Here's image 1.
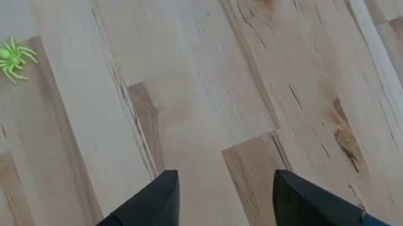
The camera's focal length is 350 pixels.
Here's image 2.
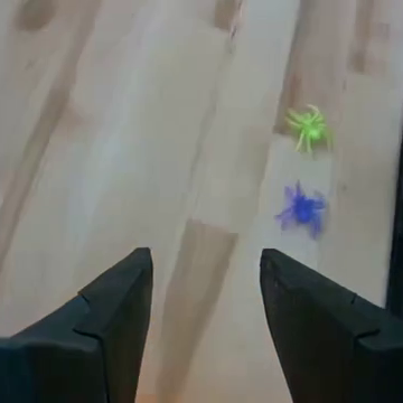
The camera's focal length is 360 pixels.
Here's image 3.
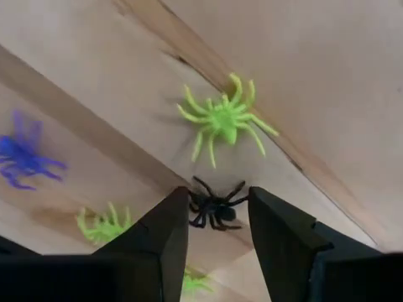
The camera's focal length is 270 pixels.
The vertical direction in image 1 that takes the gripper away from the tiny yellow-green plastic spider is down.
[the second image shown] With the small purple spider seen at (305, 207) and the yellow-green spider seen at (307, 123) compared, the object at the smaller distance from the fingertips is the small purple spider.
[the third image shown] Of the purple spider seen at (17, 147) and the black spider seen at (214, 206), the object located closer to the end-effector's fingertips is the black spider.
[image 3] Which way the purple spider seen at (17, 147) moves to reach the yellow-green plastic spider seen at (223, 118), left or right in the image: right.
